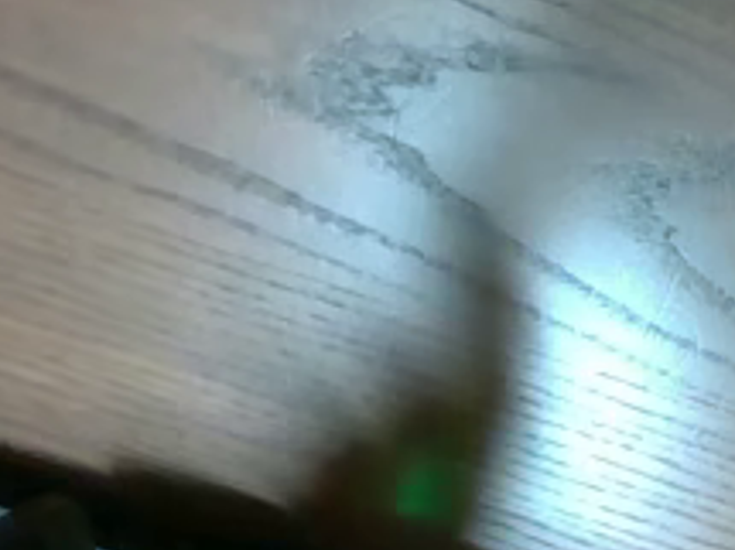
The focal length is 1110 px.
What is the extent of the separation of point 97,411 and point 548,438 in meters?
0.15

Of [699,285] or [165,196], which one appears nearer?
[699,285]

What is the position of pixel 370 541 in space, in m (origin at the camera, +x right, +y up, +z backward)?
(0.004, -0.094, -0.413)

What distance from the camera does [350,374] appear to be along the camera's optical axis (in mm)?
380

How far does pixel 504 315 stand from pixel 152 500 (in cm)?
15.0

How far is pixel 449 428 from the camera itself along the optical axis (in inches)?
15.02

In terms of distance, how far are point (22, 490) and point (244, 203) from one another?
0.14 m

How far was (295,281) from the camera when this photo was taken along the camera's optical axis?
0.37 meters

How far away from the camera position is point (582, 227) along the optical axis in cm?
33.5

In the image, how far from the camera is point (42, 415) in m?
0.42

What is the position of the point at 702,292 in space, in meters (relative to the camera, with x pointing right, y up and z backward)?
(0.104, -0.006, -0.335)

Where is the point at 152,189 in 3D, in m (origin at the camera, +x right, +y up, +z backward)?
(-0.064, 0.027, -0.366)

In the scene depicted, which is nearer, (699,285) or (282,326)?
(699,285)

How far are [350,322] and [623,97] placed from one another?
11.7 cm

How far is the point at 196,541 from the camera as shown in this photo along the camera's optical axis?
1.377 ft

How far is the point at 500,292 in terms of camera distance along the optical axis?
1.156 ft

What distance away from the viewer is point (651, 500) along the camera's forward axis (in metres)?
0.38

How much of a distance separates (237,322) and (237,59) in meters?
0.09

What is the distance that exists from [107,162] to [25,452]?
12.1 cm

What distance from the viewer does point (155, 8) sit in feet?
1.10
